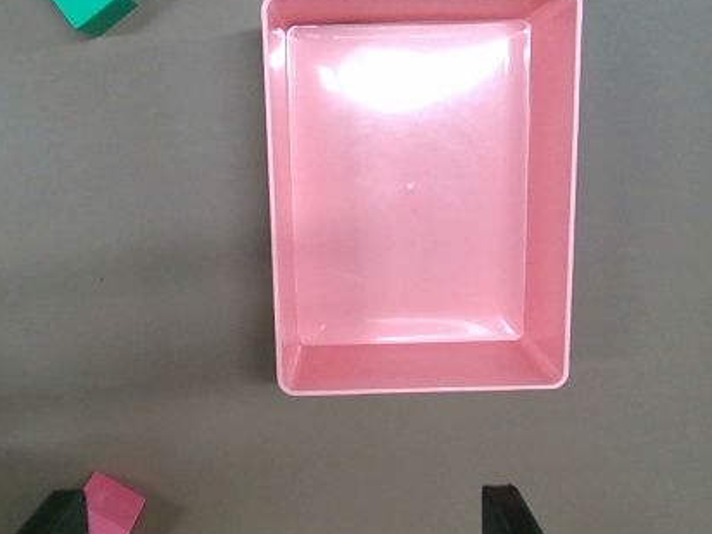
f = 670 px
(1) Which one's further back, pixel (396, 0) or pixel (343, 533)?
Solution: pixel (343, 533)
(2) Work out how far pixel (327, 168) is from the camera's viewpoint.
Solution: about 61.9 centimeters
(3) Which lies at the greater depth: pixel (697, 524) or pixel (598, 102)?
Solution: pixel (697, 524)
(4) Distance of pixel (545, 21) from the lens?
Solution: about 55.9 centimeters
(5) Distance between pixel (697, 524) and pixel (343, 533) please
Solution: about 36.7 centimeters
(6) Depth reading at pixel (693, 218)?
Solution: about 63.5 centimeters
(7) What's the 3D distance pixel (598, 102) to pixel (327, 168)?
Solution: about 25.4 centimeters
